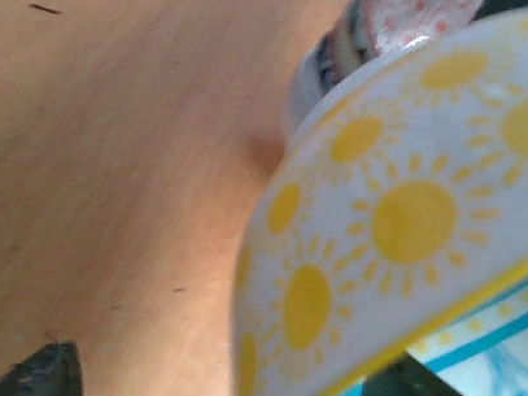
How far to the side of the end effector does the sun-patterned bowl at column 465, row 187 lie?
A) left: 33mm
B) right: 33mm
B
